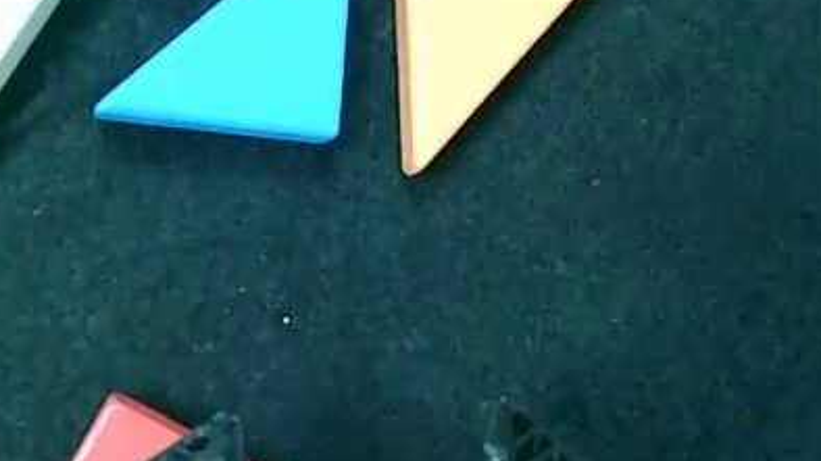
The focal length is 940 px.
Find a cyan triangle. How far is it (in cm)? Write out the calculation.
Location: (253, 69)
Edges: (218, 1), (332, 137)
Size in pixels = √((332 - 218)² + (137 - 1)²) = 177 px
Real size ≈ 2.4 cm
Distance from the camera = focal length · real size / size in pixels = 940 · 2.4 / 177 = 12.7 cm
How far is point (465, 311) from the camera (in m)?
0.150
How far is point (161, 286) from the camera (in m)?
0.141
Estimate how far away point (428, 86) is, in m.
0.138
